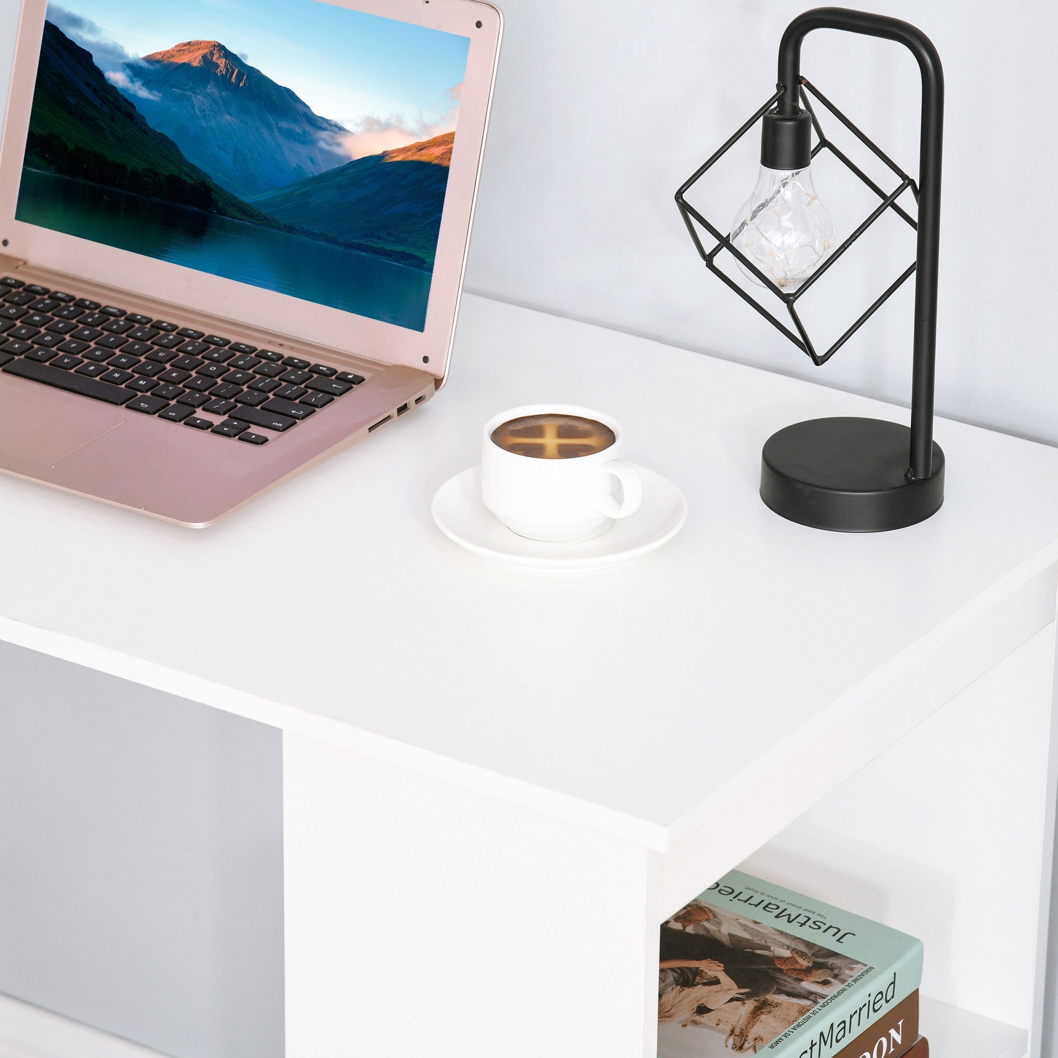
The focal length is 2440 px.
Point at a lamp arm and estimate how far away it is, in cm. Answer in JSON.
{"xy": [924, 188], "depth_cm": 142.5}
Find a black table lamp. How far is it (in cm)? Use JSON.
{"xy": [803, 253], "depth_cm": 143.7}
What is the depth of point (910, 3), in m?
1.578
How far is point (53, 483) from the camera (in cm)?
147.9
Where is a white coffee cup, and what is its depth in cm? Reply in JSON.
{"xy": [555, 482], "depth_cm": 141.3}
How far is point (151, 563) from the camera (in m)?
1.421
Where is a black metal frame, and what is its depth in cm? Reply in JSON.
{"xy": [832, 257], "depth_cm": 143.6}
